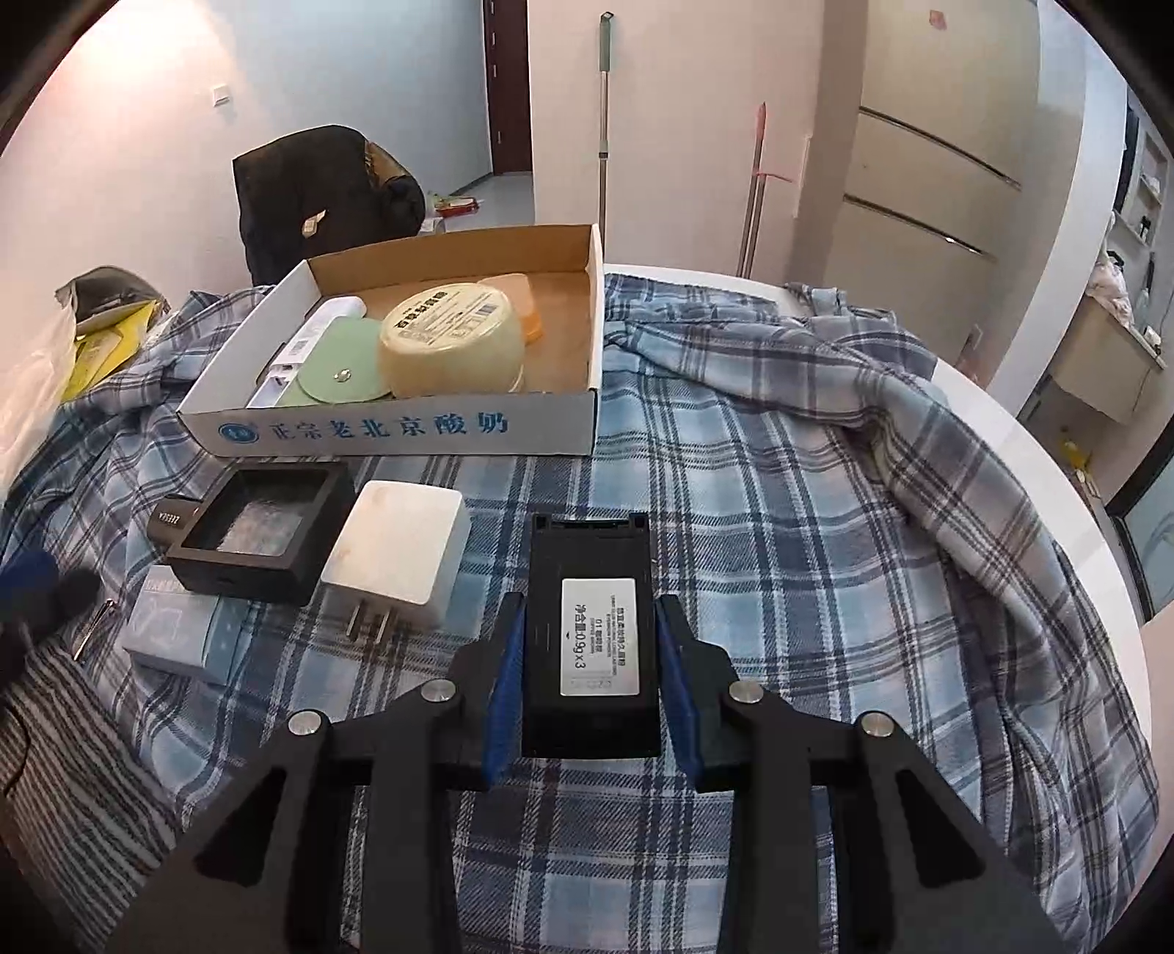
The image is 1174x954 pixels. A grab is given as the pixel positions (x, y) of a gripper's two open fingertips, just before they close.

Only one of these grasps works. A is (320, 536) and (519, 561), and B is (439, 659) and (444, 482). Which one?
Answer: B

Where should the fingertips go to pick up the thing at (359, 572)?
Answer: [[351, 679], [492, 502]]

